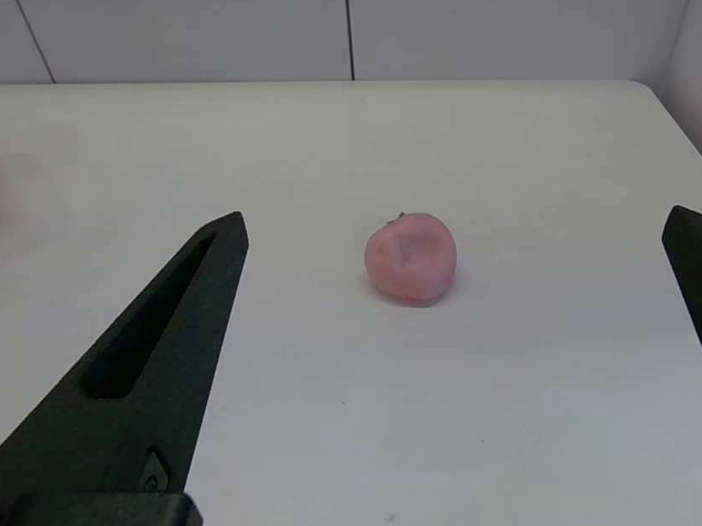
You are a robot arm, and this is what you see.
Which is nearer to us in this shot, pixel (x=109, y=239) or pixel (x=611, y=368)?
pixel (x=611, y=368)
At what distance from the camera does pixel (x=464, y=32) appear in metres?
0.637
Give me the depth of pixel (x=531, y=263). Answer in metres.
0.395
